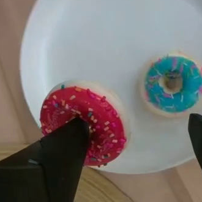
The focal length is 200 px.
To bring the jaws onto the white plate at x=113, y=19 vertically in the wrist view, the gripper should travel 5.3 centimetres up.
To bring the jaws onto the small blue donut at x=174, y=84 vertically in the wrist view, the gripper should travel 0.8 centimetres up.
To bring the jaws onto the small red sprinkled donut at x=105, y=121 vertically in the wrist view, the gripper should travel 0.9 centimetres up.
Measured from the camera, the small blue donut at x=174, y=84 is 15.0 centimetres away.
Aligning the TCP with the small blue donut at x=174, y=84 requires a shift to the right.
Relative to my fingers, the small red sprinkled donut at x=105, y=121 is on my left.
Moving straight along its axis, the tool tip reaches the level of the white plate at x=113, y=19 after 10.2 centimetres.
